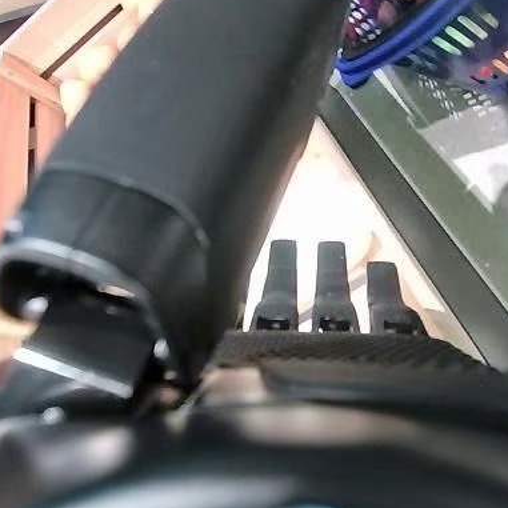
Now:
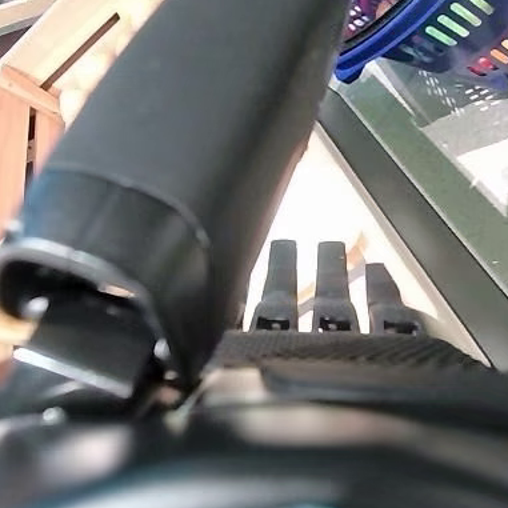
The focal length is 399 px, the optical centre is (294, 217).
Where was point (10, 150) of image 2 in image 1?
[11, 139]
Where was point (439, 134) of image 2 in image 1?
[436, 136]
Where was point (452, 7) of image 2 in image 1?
[459, 19]
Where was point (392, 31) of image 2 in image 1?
[401, 41]
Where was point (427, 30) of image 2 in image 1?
[433, 39]
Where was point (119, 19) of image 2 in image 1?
[122, 10]
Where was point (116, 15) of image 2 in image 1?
[120, 6]
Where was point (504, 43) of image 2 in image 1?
[506, 54]
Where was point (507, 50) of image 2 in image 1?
out of view
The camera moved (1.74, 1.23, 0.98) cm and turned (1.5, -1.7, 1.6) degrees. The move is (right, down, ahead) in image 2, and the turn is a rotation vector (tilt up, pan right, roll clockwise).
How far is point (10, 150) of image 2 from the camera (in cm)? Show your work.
In image 1: (11, 139)
Lens distortion: too large to triangulate
Depth by eye ≈ 52.5 cm
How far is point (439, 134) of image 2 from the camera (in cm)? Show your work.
In image 1: (436, 136)
Lens distortion: small
Without the rotation = (436, 136) rotated by (-1.5, 1.7, -1.6) degrees = (447, 142)
Parallax in x = 447 − 439 = 8 px, too small to triangulate
Depth by eye ≈ 70.3 cm
